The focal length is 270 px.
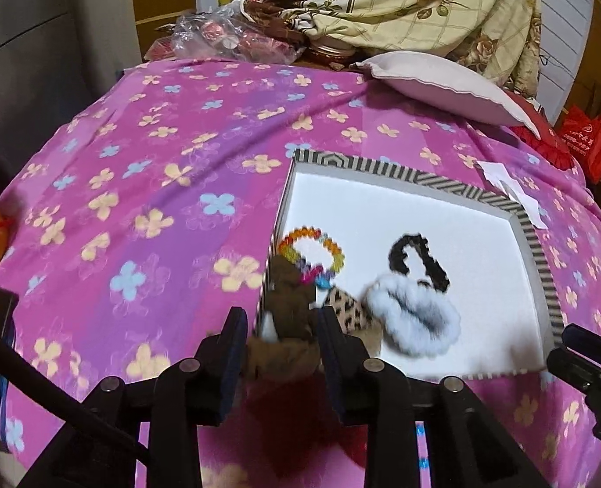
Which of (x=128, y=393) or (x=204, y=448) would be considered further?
(x=204, y=448)

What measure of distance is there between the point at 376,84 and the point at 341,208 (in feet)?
1.374

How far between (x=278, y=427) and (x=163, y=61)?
2.745ft

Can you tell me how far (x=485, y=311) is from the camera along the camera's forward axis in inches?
9.07

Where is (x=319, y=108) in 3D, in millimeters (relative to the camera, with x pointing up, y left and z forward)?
(228, -34, 413)

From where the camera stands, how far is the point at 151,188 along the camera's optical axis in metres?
0.275

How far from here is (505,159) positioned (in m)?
0.424

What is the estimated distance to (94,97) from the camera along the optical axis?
3.371 feet

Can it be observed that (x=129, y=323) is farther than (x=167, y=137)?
No

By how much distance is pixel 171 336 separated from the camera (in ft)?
0.640

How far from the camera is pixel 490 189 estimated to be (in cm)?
35.3

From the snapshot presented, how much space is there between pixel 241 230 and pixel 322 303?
109mm

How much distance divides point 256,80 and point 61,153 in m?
0.435

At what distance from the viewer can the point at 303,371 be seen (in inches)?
5.93

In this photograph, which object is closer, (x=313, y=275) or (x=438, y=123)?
(x=313, y=275)

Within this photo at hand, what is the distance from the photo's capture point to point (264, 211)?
0.284m

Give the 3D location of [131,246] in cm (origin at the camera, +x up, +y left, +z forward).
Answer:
(-0.2, 17.3, 23.7)

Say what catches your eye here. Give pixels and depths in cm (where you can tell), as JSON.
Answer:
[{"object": "white furry scrunchie", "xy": [419, 317], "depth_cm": 19.0}, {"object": "coloured bead bracelet", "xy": [334, 251]}, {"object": "black scrunchie", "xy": [423, 257], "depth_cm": 25.5}, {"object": "brown fabric hair tie", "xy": [287, 301]}, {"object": "striped-rim tray", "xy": [539, 252]}]
